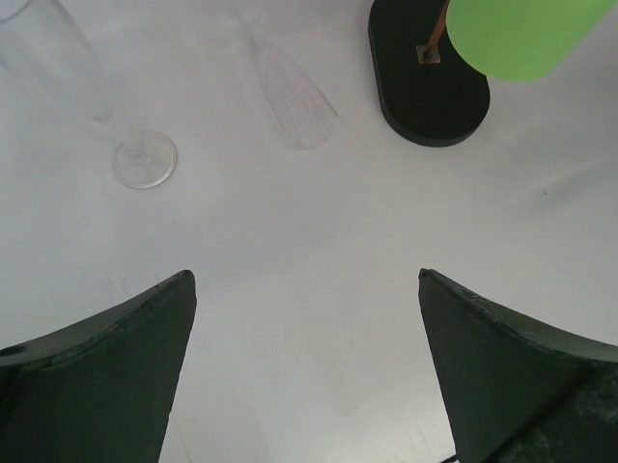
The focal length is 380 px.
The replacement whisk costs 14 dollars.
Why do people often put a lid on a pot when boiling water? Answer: A lid keeps heat in, so the water boils sooner.
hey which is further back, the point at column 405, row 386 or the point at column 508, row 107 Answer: point at column 508, row 107
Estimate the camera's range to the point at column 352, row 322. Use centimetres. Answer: 36.4
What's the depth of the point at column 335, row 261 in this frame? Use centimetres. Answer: 38.0
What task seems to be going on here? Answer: The open gripper seems to be getting ready to handle something on the pale surface, though the exact task isn't clear.
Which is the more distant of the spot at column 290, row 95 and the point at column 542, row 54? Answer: spot at column 290, row 95
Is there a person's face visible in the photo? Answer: No, there isn't.
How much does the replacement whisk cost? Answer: 14 dollars
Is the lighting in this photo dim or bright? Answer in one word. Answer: Dim
